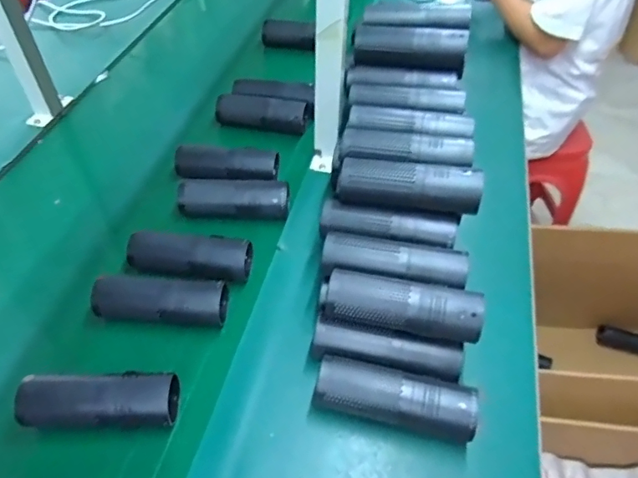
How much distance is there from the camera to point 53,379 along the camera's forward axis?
1.661ft

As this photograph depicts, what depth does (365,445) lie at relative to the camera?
0.52m

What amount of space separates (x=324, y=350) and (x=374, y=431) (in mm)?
100

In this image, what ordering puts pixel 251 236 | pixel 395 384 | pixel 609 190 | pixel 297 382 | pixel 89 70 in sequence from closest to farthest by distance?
pixel 395 384 → pixel 297 382 → pixel 251 236 → pixel 89 70 → pixel 609 190

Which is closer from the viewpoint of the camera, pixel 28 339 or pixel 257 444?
pixel 257 444

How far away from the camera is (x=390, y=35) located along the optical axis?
753 millimetres

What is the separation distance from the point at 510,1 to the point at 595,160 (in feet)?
3.41

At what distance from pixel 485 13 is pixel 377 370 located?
103.3 cm

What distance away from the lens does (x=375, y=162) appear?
23.72 inches

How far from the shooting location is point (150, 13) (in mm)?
1144

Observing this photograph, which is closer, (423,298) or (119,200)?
(423,298)

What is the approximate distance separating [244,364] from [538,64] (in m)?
0.92

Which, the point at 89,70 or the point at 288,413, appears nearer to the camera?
the point at 288,413

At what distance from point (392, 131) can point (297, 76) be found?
0.60 meters

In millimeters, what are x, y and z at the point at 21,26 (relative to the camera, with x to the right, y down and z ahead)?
(-509, -364, 803)

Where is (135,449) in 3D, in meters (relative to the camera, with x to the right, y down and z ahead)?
(-0.198, 0.227, 0.514)

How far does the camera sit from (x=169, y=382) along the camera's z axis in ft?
1.70

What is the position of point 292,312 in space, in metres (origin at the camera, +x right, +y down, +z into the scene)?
(-0.035, 0.096, 0.631)

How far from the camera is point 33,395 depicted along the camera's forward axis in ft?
1.64

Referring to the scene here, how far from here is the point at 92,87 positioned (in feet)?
3.28

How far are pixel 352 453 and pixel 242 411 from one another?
0.427ft

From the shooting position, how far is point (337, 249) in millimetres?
569

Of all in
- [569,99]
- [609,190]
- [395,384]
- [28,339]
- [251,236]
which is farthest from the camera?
[609,190]
